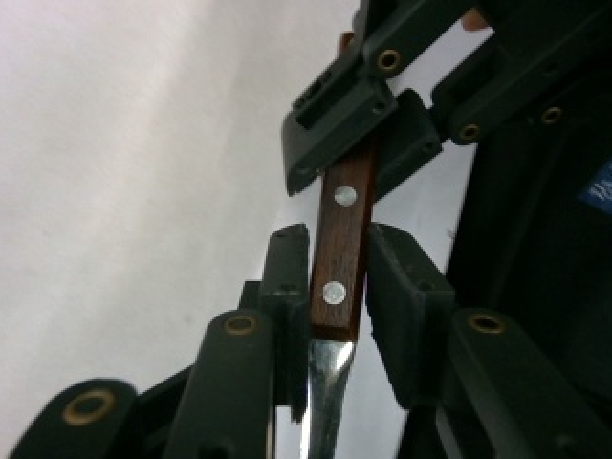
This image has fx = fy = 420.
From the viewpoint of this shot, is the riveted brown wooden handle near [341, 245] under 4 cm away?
No
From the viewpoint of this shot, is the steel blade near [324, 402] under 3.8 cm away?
No
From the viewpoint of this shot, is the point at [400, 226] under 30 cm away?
Yes
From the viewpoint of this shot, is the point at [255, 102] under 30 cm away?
Yes
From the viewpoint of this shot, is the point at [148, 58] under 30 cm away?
Yes
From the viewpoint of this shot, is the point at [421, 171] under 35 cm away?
Yes
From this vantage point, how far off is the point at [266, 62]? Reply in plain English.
About 16 cm.
